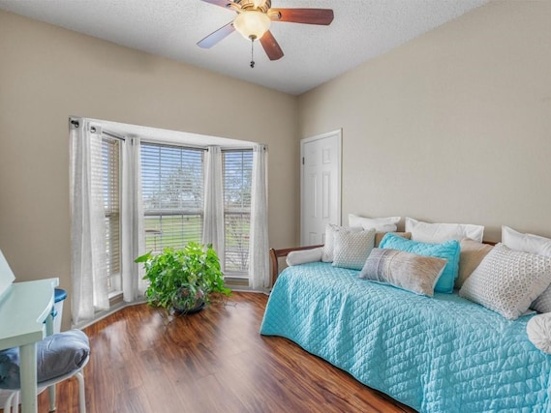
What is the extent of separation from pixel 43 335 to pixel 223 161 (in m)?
2.94

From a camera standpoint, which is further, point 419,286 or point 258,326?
point 258,326

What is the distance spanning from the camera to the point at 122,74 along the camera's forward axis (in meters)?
2.62

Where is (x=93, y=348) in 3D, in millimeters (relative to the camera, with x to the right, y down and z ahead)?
(-1438, 1123, 2185)

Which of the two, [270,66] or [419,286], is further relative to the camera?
[270,66]

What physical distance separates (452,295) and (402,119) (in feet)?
5.35

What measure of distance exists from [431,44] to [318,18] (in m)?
1.30

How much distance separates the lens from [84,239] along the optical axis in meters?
2.46

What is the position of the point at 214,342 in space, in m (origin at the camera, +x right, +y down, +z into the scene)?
(-0.50, 1.12, 2.30)

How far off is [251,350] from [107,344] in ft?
3.83

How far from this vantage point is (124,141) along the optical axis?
10.1 ft

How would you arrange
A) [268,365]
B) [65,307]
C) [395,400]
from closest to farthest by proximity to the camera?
[395,400], [268,365], [65,307]

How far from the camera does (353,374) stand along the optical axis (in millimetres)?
1816

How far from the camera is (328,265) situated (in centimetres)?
253

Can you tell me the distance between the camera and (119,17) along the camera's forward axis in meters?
2.21

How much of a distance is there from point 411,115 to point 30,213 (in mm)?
3356

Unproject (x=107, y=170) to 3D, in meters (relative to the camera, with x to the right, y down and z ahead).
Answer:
(-1.78, -0.38, 2.92)

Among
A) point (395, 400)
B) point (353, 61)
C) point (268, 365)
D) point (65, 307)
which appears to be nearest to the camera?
point (395, 400)

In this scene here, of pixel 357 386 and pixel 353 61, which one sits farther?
pixel 353 61

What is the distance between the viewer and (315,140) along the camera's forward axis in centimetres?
360

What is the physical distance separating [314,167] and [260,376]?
248 cm

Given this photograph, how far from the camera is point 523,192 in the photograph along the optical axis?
1.95 meters

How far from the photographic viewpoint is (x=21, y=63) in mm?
2160
